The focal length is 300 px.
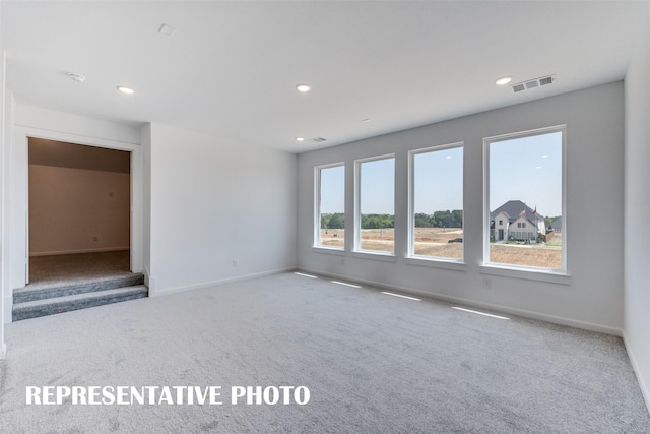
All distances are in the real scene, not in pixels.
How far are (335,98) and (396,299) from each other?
9.74 ft

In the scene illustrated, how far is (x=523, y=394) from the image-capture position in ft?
6.89

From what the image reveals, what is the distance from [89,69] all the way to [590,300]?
5.72 m

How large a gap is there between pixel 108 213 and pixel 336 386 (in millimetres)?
8651

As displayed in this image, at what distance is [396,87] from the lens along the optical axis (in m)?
3.25

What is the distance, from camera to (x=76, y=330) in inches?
128

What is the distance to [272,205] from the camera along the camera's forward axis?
6332mm

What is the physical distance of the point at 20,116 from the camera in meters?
3.89

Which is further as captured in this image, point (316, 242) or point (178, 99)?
point (316, 242)

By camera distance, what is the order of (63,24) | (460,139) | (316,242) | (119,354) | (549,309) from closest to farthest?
(63,24), (119,354), (549,309), (460,139), (316,242)

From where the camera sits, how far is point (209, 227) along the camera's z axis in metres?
5.32

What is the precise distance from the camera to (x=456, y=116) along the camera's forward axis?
4.22 meters

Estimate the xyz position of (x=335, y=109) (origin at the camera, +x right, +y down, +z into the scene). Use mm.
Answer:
(141, -1421, 3910)

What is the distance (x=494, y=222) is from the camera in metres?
4.07

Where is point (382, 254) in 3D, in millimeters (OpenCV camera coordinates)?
(1020, 668, 5266)

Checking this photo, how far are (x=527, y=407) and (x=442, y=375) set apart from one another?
1.85 feet

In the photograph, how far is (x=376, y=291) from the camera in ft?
16.2

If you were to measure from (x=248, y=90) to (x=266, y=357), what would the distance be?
9.14ft

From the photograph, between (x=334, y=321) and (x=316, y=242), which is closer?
(x=334, y=321)

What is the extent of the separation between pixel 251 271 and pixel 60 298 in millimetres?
2855

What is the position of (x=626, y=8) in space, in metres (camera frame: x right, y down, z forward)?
(2.05, -1.42, 2.02)

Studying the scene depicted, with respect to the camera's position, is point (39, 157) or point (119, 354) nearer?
point (119, 354)

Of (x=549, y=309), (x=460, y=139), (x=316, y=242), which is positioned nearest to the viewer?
(x=549, y=309)
